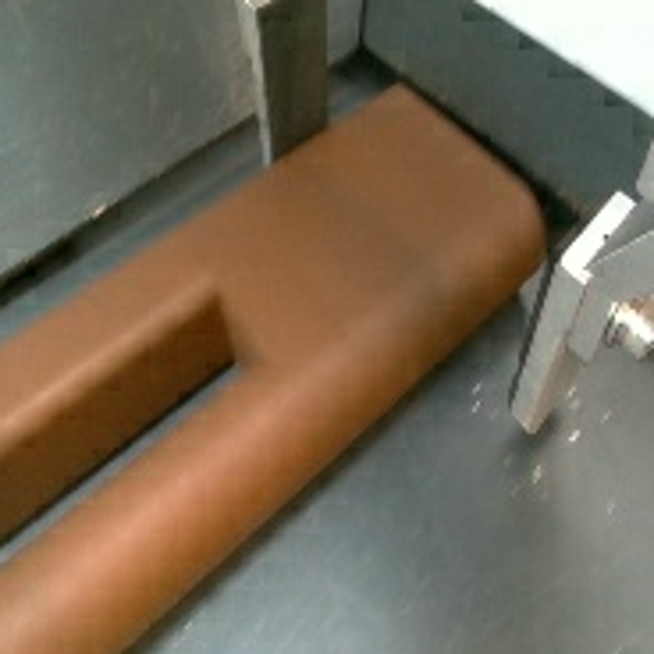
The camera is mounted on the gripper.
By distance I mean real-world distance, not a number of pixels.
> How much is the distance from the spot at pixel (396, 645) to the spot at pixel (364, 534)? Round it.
Straight line: 2 cm.
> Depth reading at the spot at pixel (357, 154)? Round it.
Close to 16 cm.
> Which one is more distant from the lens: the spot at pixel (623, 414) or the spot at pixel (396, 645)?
The farther one is the spot at pixel (623, 414).
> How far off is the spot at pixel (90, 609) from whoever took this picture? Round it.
Estimated at 10 cm.
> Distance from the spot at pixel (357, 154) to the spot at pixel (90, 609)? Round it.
My estimate is 11 cm.
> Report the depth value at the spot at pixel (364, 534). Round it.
The depth is 12 cm.
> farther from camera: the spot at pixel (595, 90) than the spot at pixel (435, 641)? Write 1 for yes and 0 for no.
1
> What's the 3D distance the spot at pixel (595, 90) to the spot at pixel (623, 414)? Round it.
7 cm or so.
